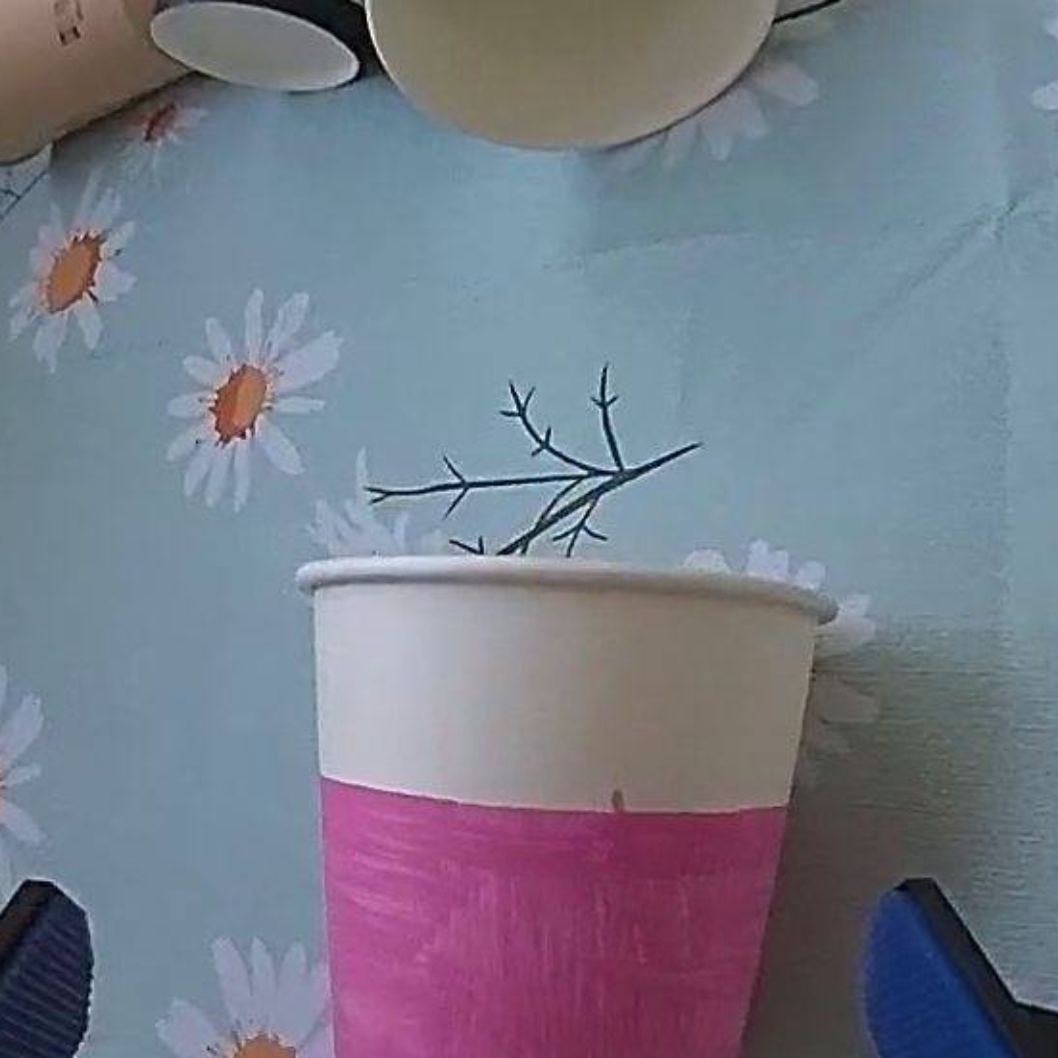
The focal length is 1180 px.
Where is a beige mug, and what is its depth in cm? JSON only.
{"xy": [35, 45], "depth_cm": 29.7}
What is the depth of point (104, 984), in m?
0.261
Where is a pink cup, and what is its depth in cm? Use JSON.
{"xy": [557, 757], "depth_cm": 13.0}
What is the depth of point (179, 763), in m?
0.261
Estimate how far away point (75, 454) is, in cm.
31.3
